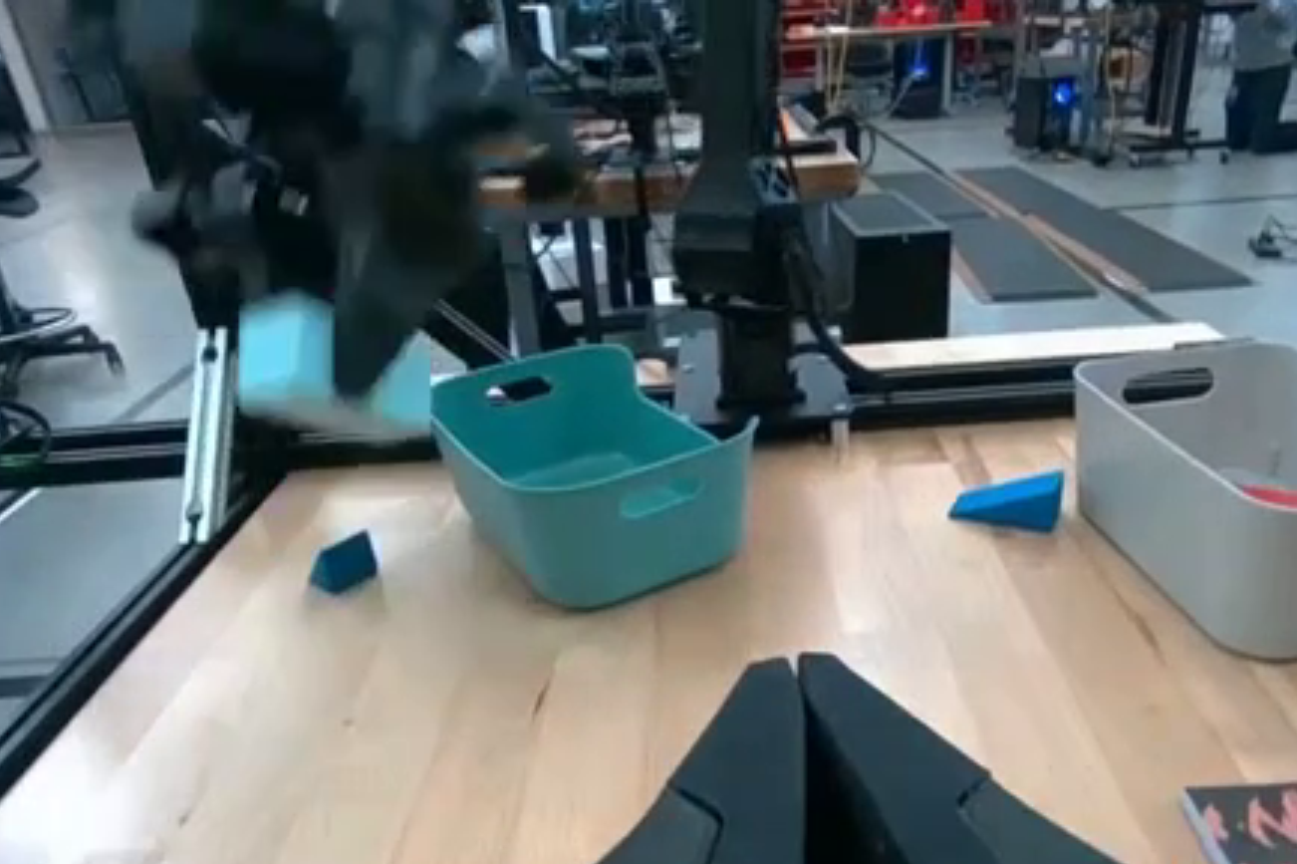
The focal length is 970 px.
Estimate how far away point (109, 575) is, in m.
2.302
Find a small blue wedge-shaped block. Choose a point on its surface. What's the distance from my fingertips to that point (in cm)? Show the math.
Where the fingertips would meet: at (806, 695), depth ≈ 10.9 cm
Small blue wedge-shaped block: at (1020, 503), depth ≈ 55.3 cm
Ahead = object depth - fingertip depth = 55.3 - 10.9 = 44.4 cm
Right of the fingertips ≈ 16.5 cm
Down from the fingertips ≈ -3.4 cm
Straight-line distance = √(ahead² + right² + down²) = √(44.4² + 16.5² + (-3.4)²) = 47.5 cm
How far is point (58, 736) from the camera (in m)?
0.449
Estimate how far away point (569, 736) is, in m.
0.424
